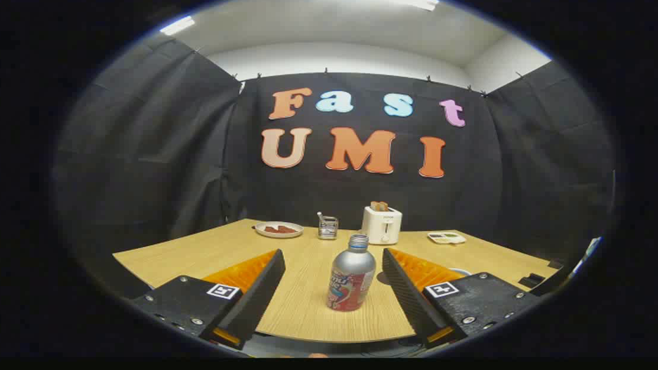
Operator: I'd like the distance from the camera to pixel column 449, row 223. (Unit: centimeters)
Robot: 85.2
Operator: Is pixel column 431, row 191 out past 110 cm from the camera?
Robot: No
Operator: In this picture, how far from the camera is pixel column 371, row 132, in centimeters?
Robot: 91.0
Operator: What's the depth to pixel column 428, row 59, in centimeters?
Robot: 111.7
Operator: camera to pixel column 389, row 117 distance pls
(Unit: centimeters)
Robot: 90.3
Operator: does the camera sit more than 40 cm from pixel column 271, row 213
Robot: Yes
